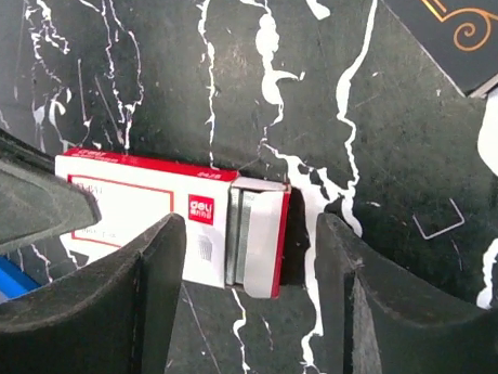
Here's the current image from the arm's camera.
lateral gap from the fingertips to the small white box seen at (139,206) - left 3.9 cm
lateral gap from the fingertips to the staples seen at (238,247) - left 0.3 cm
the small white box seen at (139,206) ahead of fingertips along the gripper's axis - 1.4 cm
